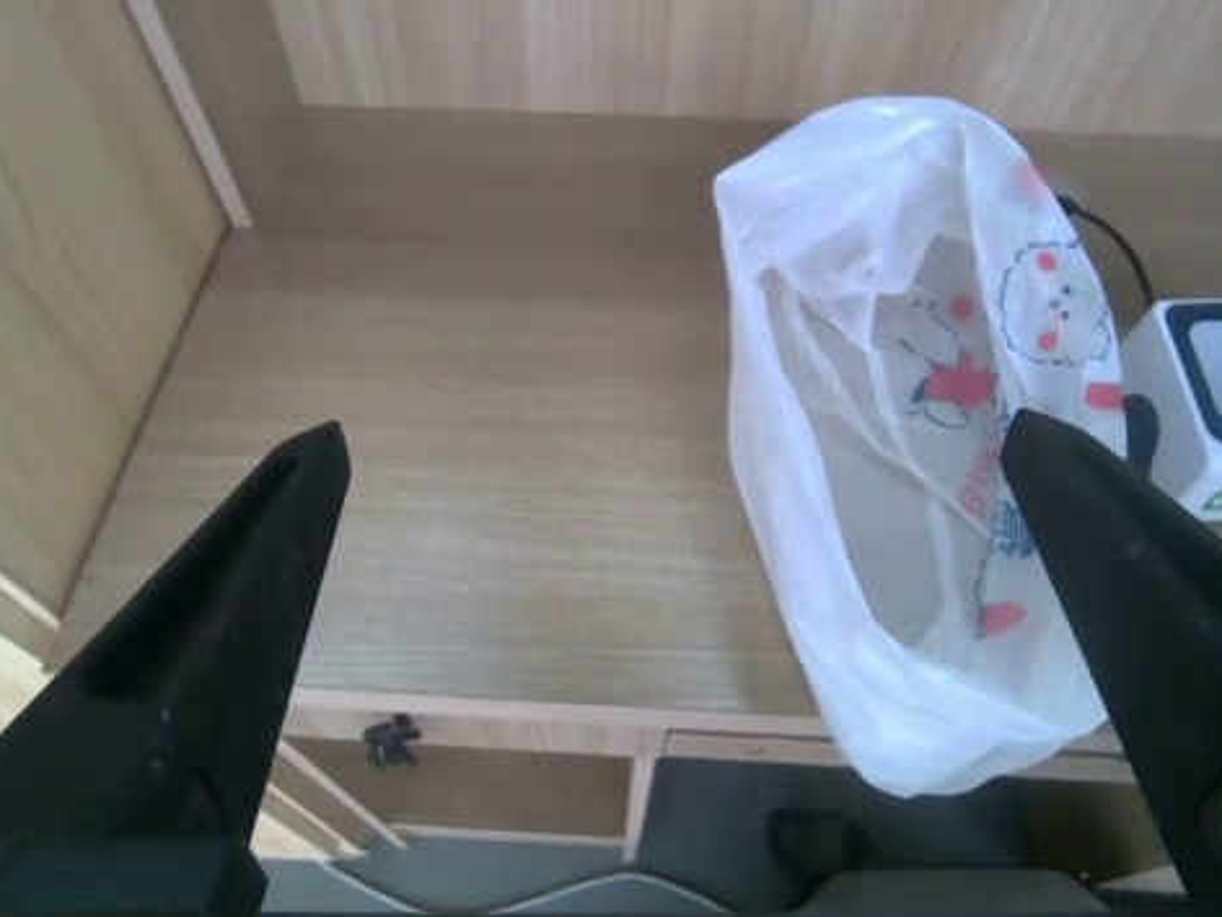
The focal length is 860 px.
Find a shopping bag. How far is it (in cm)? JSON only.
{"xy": [933, 444], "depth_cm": 47.6}
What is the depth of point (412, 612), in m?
0.424
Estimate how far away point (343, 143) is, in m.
0.622
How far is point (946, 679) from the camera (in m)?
0.312
